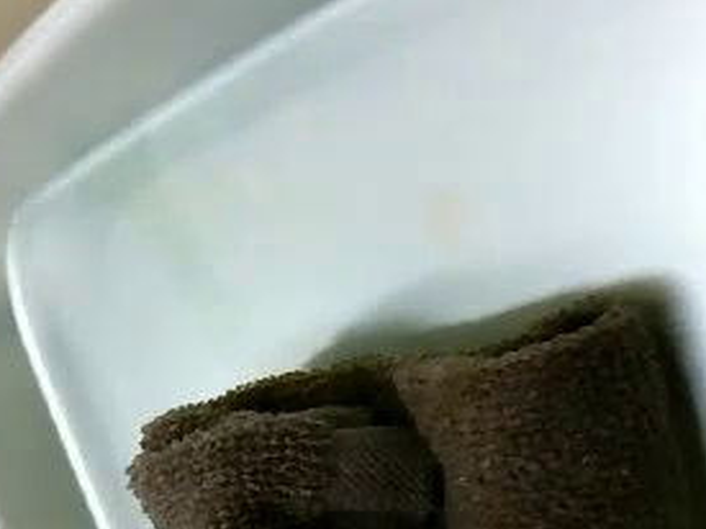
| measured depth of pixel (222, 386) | 18.0 centimetres. |
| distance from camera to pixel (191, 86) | 15.4 centimetres. |
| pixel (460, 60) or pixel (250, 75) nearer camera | Pixel (460, 60). |
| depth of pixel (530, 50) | 11.3 centimetres. |
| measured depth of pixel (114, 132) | 17.1 centimetres. |
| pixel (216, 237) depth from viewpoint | 16.6 centimetres. |
